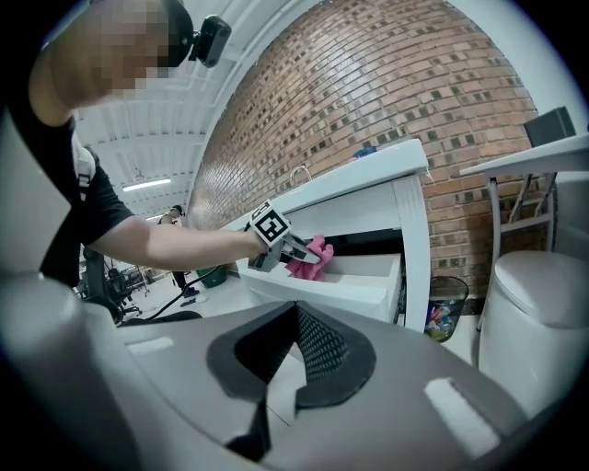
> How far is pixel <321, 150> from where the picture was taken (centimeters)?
76.2 cm
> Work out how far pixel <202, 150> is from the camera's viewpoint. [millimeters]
2272 mm
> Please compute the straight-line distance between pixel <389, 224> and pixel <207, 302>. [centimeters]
238.8 cm
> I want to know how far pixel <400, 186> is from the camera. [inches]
8.4 in
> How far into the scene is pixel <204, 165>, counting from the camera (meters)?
2.333 m
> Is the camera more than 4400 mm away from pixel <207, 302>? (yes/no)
no
